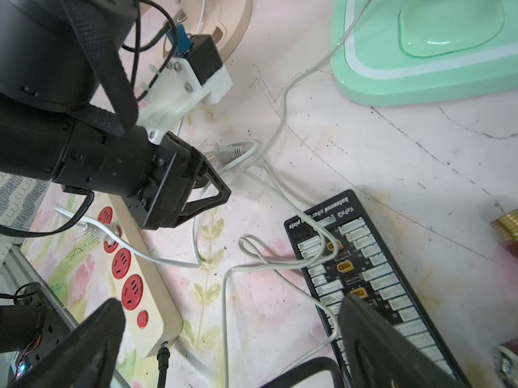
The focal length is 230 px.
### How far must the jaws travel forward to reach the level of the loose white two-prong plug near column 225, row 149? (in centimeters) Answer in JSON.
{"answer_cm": 23.4}

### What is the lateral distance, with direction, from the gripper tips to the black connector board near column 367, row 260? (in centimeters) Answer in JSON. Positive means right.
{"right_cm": 10.6}

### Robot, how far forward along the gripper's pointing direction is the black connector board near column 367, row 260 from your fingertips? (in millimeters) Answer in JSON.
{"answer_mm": 71}

